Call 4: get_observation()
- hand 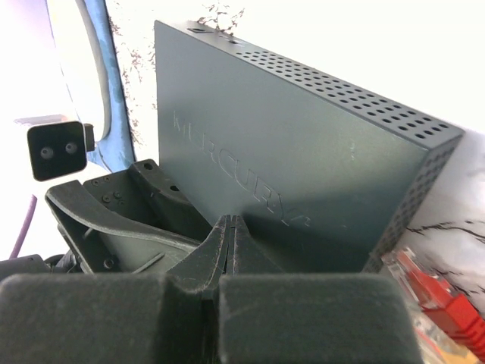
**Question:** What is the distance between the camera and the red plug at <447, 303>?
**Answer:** approximately 0.09 m

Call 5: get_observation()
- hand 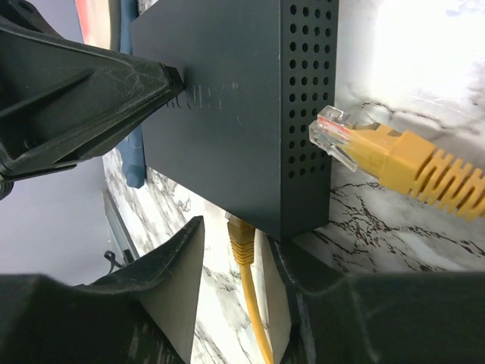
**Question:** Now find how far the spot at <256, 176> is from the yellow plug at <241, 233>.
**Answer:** approximately 0.04 m

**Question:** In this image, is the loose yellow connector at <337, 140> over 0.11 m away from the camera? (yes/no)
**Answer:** no

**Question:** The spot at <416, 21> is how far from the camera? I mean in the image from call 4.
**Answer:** approximately 0.09 m

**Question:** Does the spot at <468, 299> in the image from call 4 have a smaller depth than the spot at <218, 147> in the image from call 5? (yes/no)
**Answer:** yes

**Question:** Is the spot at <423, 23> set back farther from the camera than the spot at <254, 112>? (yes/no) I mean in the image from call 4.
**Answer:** no

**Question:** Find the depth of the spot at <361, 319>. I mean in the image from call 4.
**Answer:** approximately 0.03 m

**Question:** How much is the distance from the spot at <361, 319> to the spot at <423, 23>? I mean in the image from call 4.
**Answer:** approximately 0.09 m

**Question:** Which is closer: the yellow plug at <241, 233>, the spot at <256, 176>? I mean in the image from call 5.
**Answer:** the spot at <256, 176>

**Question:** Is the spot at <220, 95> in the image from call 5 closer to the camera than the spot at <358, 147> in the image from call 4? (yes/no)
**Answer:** no

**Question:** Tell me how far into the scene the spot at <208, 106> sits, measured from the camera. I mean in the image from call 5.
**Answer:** approximately 0.13 m

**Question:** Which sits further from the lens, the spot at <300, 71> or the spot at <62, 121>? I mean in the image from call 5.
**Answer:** the spot at <62, 121>

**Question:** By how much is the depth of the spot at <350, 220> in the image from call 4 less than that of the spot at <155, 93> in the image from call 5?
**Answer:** 0.04 m

